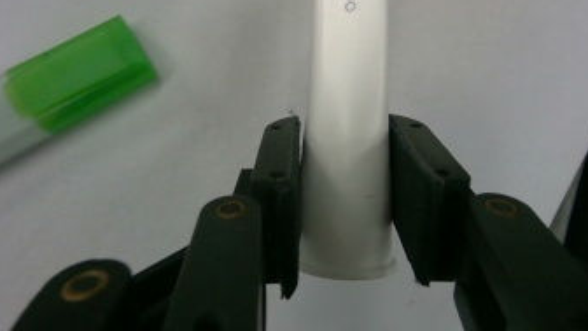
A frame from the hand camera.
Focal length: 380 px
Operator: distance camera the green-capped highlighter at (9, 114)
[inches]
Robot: 4.6 in
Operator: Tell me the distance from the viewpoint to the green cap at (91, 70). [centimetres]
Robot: 12.3 cm
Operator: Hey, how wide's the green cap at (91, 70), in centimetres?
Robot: 2.4 cm
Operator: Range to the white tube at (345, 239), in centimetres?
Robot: 8.1 cm
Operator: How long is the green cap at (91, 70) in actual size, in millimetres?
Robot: 42 mm
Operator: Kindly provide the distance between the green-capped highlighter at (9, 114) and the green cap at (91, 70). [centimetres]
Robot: 2.7 cm
